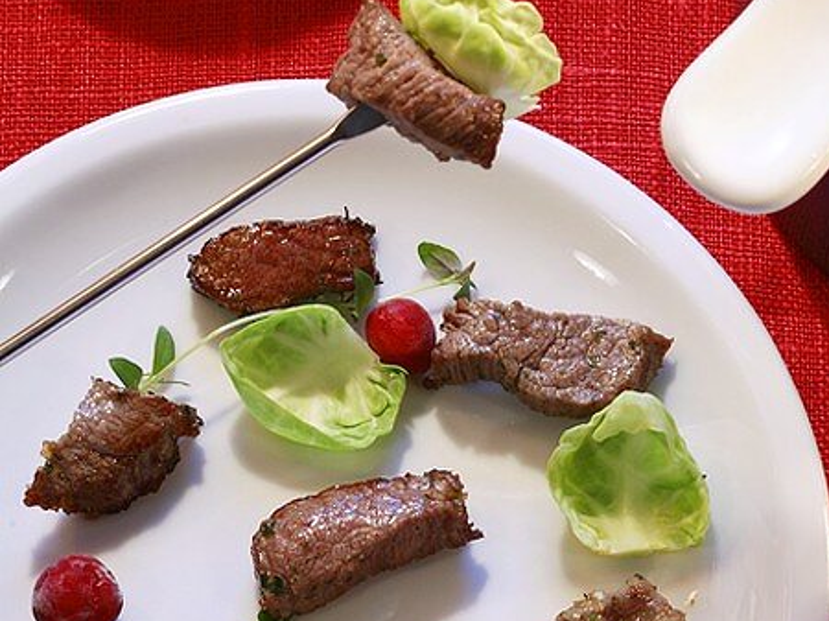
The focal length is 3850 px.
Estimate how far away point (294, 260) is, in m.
0.790
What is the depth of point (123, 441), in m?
0.770
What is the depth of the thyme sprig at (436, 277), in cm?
79.6
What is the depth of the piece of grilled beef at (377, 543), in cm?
76.7
